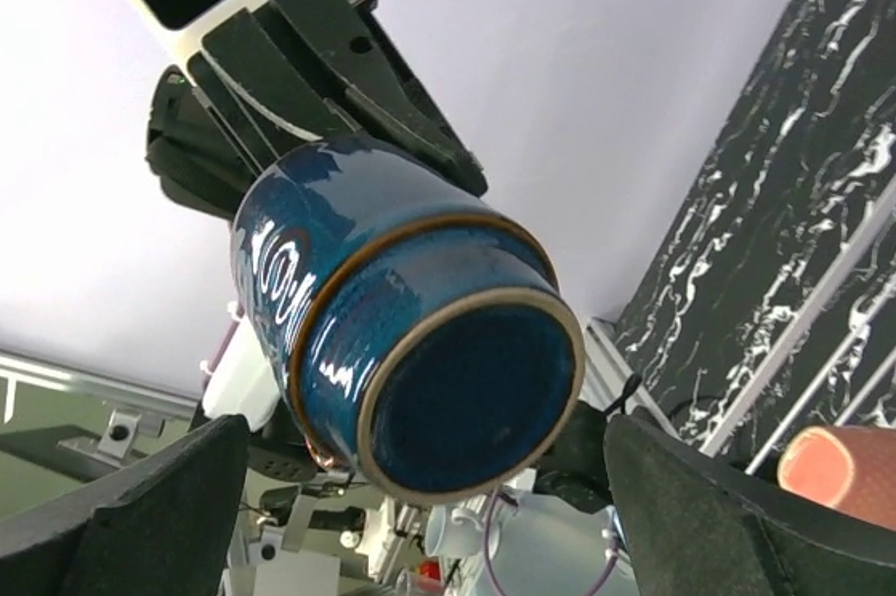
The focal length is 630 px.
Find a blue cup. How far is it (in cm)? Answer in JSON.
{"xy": [420, 338], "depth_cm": 10.4}
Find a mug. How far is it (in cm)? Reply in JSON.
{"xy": [452, 534], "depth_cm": 93.1}
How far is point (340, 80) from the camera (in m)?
0.20
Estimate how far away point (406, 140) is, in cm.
17.7
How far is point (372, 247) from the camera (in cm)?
11.4
